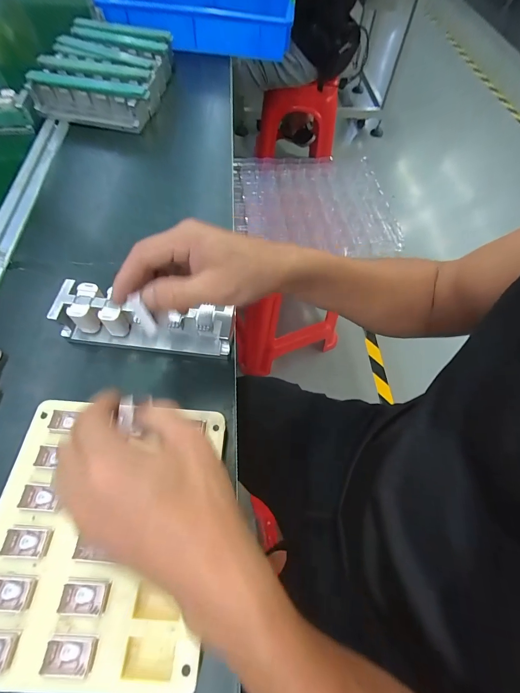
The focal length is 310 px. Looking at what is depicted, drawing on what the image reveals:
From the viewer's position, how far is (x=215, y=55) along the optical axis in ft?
2.386

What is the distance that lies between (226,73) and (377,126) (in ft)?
5.732

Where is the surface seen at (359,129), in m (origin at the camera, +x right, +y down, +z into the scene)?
(0.651, -1.416, 2.001)

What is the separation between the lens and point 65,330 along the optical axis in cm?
34.5

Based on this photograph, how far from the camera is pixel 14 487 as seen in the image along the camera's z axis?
259 millimetres

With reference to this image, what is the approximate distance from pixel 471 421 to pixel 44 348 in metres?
0.425

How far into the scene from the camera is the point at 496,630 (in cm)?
18.1

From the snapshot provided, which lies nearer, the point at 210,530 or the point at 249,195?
the point at 210,530

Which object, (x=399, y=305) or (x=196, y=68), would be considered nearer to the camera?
(x=399, y=305)

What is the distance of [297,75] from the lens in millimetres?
1177

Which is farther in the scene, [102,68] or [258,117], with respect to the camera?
[258,117]

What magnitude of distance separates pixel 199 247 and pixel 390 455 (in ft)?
0.878

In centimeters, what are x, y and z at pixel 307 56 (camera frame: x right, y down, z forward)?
(16.8, -102.4, 108.5)

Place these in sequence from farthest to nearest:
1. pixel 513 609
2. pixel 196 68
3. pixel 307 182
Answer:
1. pixel 307 182
2. pixel 196 68
3. pixel 513 609

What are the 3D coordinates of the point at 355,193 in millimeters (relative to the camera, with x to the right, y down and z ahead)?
(264, -423, 848)

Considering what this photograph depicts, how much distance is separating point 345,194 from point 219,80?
401 mm

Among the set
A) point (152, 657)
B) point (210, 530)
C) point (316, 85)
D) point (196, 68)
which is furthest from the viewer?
point (316, 85)

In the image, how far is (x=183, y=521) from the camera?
152mm

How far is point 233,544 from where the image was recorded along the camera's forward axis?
0.155 metres

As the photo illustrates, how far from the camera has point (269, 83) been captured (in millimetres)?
1213

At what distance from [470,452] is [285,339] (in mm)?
792

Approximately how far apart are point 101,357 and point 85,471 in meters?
0.217

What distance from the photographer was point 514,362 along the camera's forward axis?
0.678 ft
